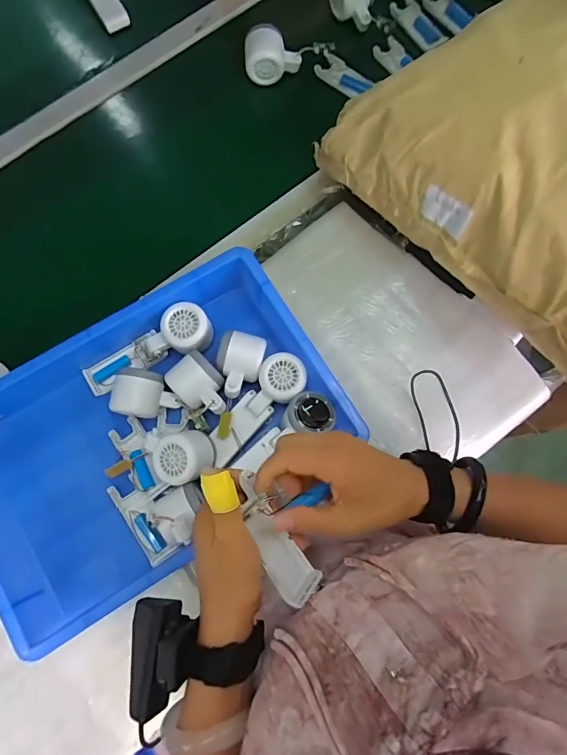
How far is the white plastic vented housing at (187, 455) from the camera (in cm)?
51.0
